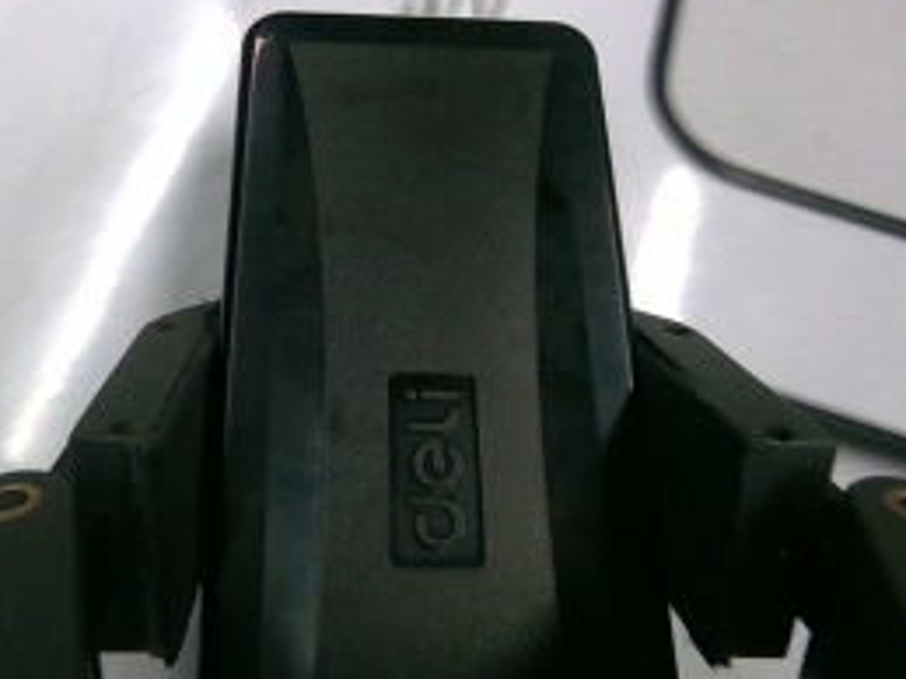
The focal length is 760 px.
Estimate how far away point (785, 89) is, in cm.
14.7
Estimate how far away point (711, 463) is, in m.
0.068
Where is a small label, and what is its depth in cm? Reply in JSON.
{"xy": [432, 397], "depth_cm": 8.0}
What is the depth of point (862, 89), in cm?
14.8
